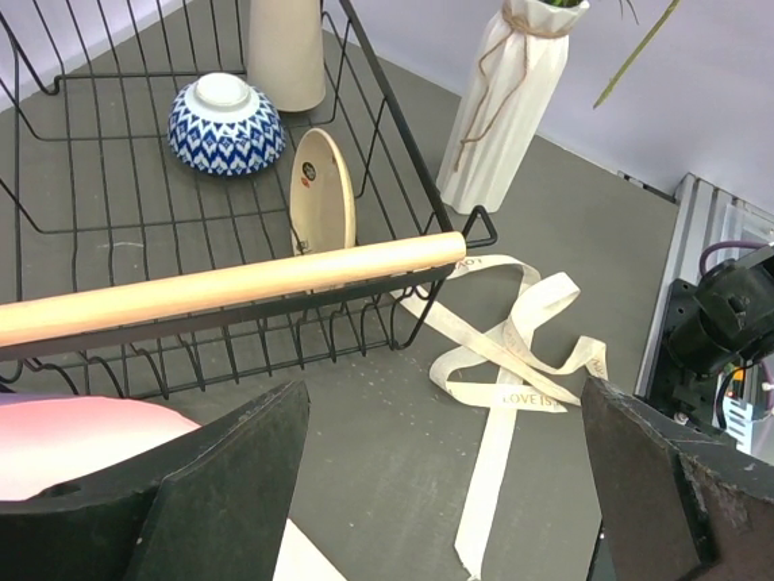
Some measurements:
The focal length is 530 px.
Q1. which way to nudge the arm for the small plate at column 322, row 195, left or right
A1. Left, judging by the image.

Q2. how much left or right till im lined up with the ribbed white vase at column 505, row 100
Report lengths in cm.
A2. About 5.6 cm to the right.

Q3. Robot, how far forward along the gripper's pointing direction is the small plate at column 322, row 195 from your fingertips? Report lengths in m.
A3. 0.317 m.

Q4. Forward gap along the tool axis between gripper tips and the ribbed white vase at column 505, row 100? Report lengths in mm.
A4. 381 mm from the fingertips.

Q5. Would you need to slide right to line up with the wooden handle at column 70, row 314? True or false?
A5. False.

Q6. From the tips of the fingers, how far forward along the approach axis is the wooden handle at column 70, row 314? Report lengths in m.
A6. Still 0.076 m.

